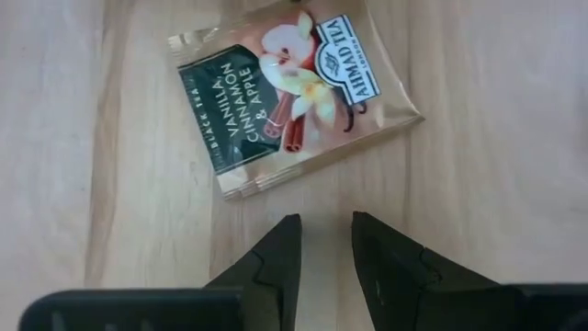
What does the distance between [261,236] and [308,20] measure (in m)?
0.08

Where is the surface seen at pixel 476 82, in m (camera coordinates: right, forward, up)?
(0.061, 0.100, 0.029)

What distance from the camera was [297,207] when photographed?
0.10m

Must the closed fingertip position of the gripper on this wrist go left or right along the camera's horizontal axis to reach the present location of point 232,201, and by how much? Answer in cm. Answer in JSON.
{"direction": "left", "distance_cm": 3.2}

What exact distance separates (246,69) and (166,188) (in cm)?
5.0

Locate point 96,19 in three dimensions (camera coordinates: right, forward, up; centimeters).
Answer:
(-7.2, 10.6, 5.3)

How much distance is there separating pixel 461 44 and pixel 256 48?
7.0cm

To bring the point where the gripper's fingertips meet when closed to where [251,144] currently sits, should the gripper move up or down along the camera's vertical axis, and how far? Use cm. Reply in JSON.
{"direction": "up", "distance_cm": 2.7}

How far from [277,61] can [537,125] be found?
3.58 inches

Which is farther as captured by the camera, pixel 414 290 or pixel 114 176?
pixel 114 176

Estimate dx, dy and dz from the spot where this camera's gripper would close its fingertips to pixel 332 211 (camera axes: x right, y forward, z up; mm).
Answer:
(2, -8, 5)

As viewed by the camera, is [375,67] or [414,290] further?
[375,67]

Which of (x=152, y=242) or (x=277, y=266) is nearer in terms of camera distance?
(x=277, y=266)

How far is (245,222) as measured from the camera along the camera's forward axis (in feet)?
0.34

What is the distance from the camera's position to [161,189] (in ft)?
0.34

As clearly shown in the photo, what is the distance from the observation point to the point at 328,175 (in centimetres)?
10.2

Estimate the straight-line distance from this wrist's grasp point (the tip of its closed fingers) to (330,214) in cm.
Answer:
0.8

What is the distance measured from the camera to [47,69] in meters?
0.11

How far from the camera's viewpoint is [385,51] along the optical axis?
0.10m

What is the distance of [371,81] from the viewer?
10.1cm

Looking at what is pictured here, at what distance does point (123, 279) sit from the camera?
10.5cm

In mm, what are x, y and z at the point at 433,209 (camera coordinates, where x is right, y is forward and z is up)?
(46, 100, -14)

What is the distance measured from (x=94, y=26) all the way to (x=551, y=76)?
0.16 m

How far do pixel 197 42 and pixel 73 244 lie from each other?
0.09m

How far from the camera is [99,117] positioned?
106 mm
